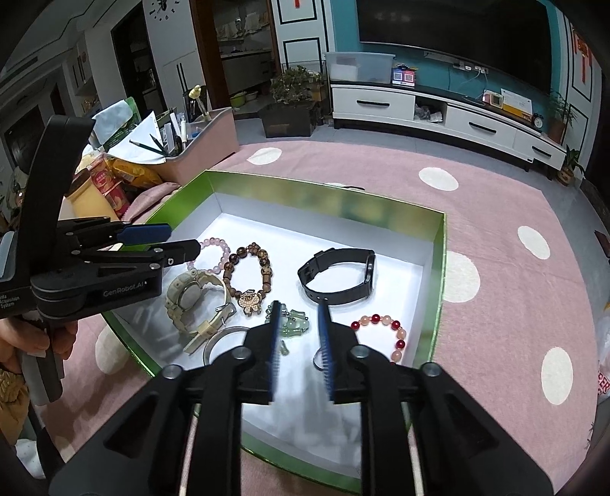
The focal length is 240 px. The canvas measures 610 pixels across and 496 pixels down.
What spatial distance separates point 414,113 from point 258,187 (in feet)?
5.46

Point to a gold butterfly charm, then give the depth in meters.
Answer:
(249, 303), 0.205 meters

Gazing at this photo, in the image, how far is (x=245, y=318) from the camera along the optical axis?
208 millimetres

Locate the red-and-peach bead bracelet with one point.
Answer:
(389, 332)

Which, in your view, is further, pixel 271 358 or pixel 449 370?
pixel 449 370

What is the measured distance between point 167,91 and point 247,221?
3.11m

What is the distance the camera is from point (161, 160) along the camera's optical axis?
35.7 centimetres

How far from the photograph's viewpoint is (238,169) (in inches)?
16.14

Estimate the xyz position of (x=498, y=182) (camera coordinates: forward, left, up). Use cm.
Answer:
(31.4, -37.2, 12.2)

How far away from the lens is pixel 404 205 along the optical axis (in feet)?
0.61

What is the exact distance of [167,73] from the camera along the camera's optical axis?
190.6cm

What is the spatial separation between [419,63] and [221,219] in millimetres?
1958

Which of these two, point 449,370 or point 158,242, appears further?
point 158,242

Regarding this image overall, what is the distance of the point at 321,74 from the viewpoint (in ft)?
5.01

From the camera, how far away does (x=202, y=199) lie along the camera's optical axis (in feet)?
0.93

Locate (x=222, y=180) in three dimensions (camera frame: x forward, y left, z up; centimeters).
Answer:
(27.1, 9.7, 8.2)

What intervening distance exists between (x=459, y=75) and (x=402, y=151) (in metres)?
1.73

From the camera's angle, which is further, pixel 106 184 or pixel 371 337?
pixel 106 184

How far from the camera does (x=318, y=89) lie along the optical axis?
1.55 m
